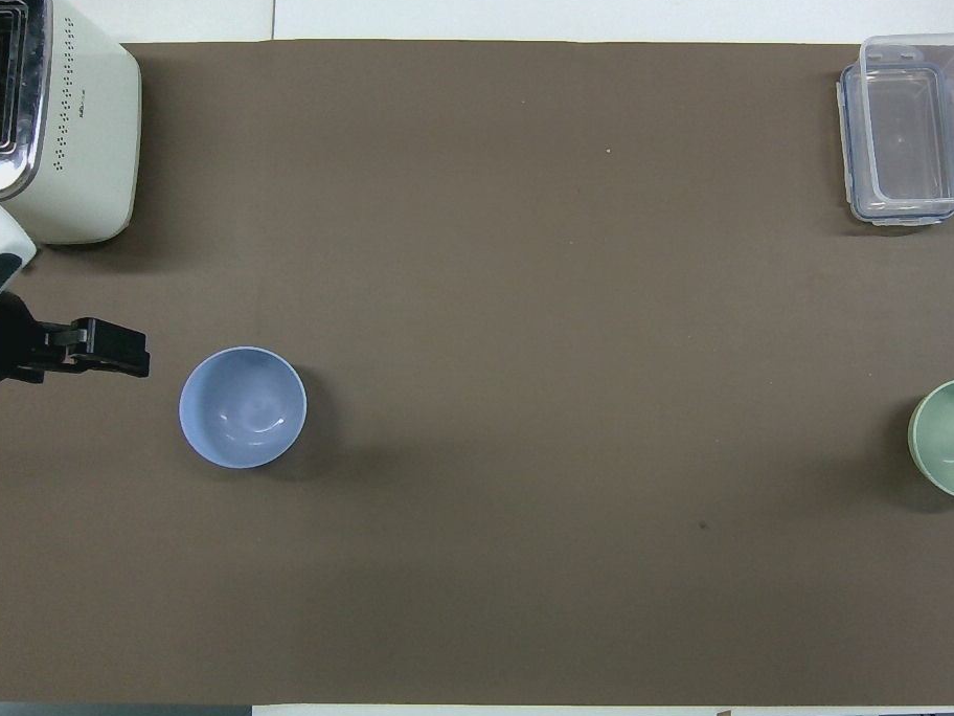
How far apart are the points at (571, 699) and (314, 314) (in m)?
0.541
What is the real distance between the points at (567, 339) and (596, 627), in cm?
33.3
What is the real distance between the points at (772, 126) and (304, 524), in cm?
74.0
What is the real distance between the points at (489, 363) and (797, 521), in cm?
40.7
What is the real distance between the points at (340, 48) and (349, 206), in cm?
20.1
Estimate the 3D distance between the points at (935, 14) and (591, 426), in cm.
67.7
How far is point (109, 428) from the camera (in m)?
0.846
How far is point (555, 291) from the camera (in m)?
0.870
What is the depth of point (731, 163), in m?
0.885
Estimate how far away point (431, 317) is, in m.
0.866
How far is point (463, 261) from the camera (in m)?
0.874
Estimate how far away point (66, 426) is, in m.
0.848
